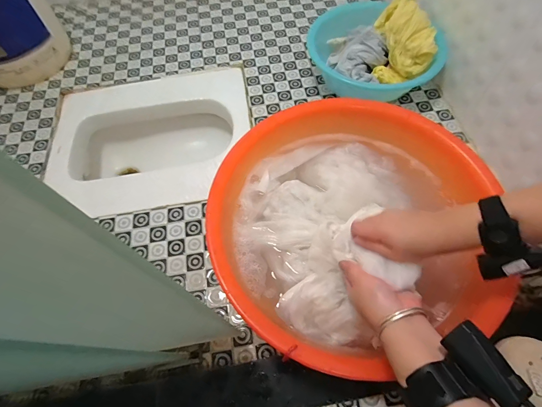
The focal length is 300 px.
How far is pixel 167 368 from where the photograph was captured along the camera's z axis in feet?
1.638

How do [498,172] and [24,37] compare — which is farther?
[24,37]

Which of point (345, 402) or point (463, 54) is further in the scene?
point (463, 54)

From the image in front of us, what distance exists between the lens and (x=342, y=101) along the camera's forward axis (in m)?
0.598

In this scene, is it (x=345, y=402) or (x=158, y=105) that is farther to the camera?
(x=158, y=105)

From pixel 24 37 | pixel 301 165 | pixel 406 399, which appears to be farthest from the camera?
pixel 24 37

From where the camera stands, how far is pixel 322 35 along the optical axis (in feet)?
2.603

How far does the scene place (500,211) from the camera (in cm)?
34.2

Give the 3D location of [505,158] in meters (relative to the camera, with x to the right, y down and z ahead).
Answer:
(0.472, -0.091, 0.610)

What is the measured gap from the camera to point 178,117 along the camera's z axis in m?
0.864

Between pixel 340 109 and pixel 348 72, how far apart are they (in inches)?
7.31

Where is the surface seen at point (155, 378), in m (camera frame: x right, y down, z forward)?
(-0.192, 0.290, 0.498)

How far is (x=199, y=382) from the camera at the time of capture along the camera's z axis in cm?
48.8

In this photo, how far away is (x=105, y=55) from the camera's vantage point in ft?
2.939

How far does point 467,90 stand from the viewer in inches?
26.91

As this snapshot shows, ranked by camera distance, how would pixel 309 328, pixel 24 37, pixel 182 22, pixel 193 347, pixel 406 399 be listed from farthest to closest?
pixel 182 22, pixel 24 37, pixel 193 347, pixel 309 328, pixel 406 399

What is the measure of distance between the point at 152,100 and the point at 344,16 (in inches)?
21.64

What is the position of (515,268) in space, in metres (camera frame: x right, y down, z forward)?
(0.292, 0.077, 0.361)

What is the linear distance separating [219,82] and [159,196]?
1.197 ft

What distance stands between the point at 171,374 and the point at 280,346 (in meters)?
0.231

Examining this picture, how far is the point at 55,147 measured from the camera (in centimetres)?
75.2

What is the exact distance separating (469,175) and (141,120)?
0.798 metres

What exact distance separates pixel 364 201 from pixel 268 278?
0.219 metres
